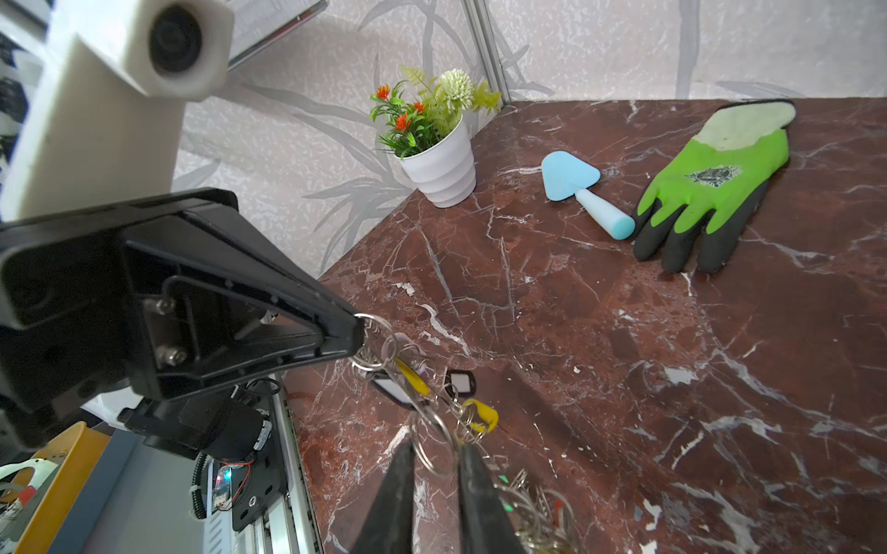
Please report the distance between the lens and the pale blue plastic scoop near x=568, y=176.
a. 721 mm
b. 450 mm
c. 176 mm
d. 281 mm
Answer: b
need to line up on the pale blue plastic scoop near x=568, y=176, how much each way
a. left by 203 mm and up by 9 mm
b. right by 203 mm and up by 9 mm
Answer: b
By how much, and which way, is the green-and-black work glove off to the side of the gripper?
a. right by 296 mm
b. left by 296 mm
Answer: a
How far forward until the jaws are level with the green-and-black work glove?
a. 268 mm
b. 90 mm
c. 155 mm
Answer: a
